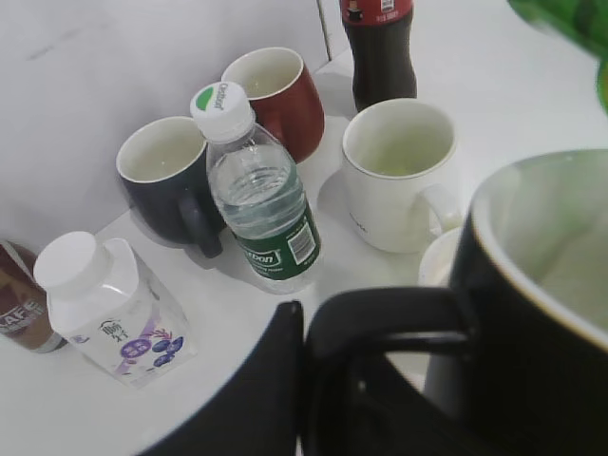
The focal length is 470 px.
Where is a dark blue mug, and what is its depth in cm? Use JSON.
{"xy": [166, 181], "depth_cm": 35.6}
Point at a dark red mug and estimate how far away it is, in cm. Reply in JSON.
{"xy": [276, 95], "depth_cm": 39.9}
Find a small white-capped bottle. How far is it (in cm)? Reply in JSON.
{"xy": [105, 304], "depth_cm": 28.0}
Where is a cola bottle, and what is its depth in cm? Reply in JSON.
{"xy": [380, 48], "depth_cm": 40.0}
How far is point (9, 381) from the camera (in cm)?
37.1
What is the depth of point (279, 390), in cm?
7.8
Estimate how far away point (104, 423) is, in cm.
33.3
